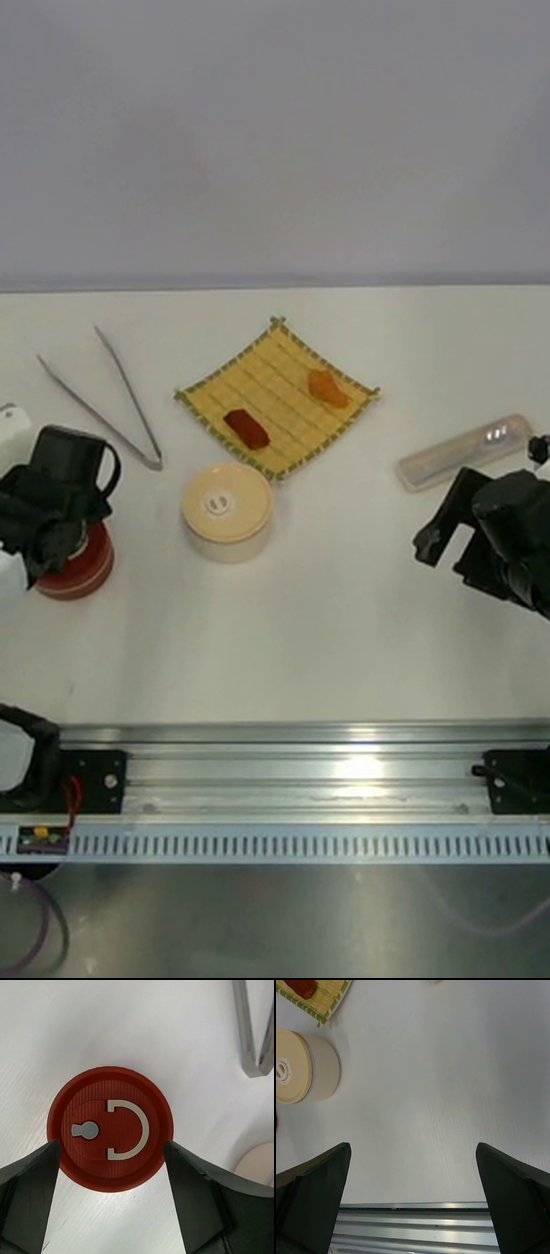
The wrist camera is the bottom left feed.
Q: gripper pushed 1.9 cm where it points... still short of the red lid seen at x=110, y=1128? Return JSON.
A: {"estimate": true}
